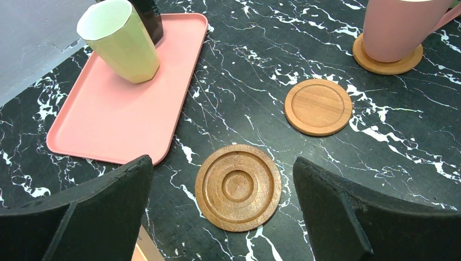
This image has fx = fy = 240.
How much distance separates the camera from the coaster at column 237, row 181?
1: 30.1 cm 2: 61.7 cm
1
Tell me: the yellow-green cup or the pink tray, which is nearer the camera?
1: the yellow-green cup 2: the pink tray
1
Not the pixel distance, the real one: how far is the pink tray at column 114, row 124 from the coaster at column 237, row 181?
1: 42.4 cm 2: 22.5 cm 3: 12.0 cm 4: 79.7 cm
2
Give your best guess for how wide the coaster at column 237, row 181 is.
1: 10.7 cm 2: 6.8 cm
1
